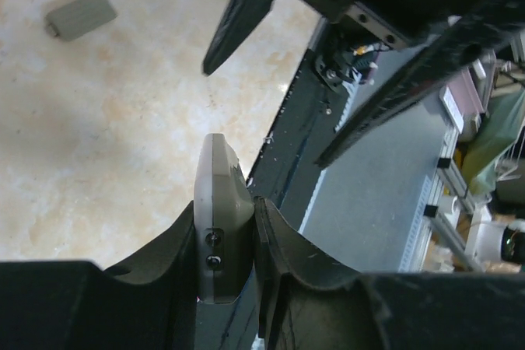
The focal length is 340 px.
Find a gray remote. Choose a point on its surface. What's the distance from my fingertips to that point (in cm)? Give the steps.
Where the fingertips would meet: at (231, 207), depth ≈ 14.9 cm
Gray remote: at (222, 197), depth ≈ 11.2 cm
Ahead = object depth - fingertip depth = 11.2 - 14.9 = -3.7 cm
Right of the fingertips ≈ -0.3 cm
Down from the fingertips ≈ -0.8 cm
Straight-line distance = √(ahead² + right² + down²) = √((-3.7)² + (-0.3)² + (-0.8)²) = 3.8 cm
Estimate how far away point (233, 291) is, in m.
0.12
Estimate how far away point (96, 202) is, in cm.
29.2
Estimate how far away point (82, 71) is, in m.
0.28
